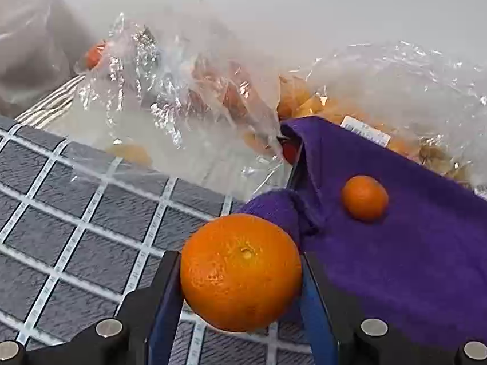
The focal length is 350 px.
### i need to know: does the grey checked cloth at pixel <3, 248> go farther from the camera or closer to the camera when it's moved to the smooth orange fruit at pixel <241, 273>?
Closer.

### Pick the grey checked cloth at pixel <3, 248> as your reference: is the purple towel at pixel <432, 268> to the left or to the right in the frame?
Right.

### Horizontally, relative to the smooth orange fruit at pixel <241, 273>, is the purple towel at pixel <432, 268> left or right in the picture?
Right.

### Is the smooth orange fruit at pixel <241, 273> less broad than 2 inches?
Yes.

